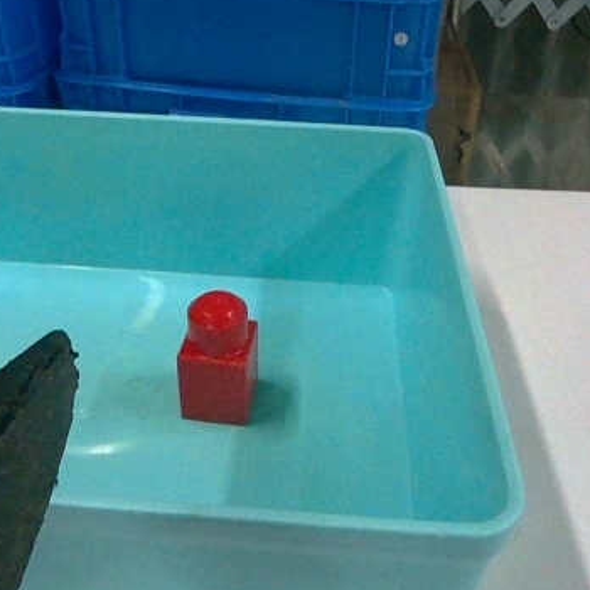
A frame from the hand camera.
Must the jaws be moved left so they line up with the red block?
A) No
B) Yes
B)
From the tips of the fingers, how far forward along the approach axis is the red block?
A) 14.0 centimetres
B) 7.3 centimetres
A)
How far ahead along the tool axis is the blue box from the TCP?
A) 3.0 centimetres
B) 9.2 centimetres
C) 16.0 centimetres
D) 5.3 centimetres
B)
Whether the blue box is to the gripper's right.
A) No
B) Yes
B)
